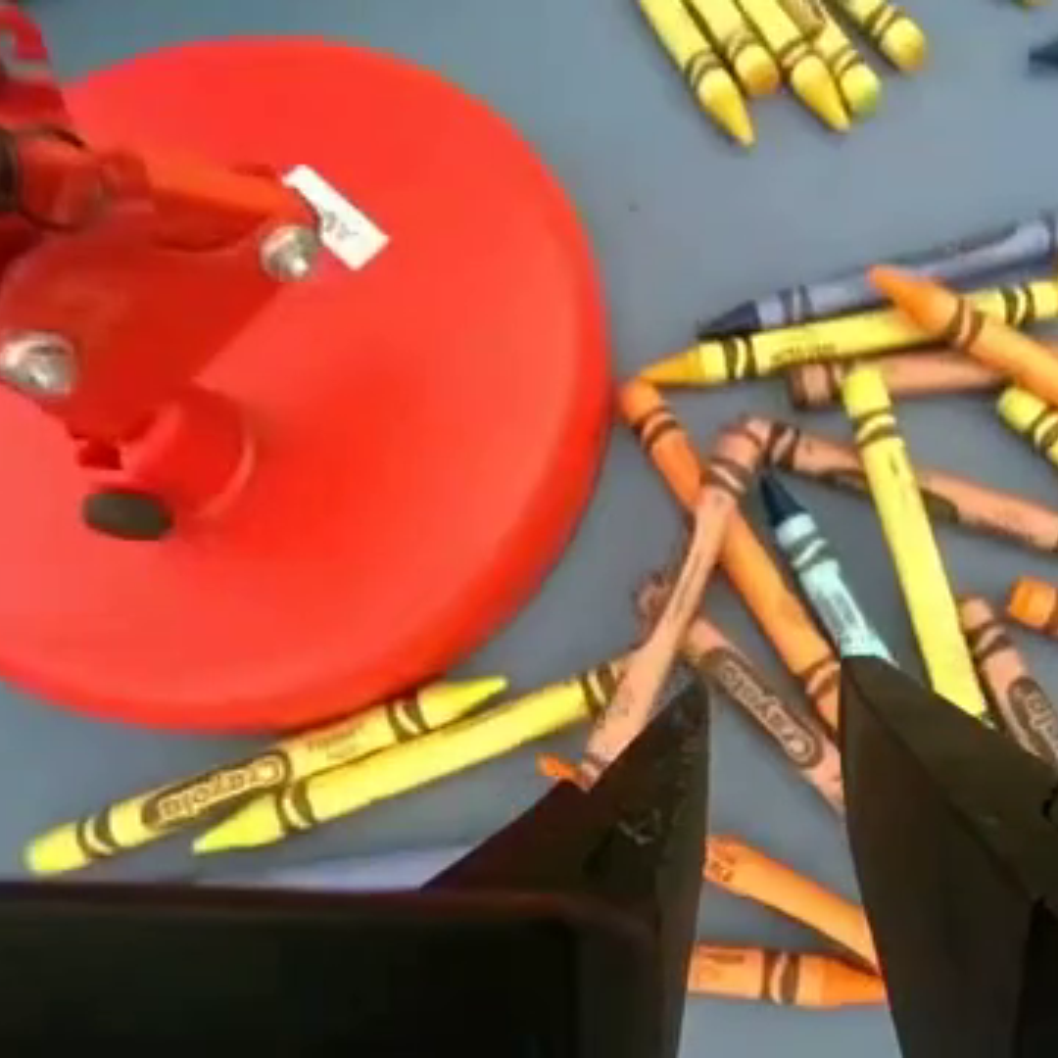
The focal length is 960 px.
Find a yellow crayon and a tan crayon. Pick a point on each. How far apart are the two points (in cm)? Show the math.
Yellow crayon: pixel (154, 812), depth ≈ 17.7 cm
Tan crayon: pixel (968, 504), depth ≈ 18.9 cm
Gap across the image ≈ 16.6 cm
Depth gap = 18.9 − 17.7 = 1.2 cm
Straight-line distance = √(gap across the image² + depth gap²) = √(16.6² + 1.2²) = 16.6 cm
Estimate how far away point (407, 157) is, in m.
0.190
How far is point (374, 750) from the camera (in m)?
0.180
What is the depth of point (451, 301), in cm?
18.2
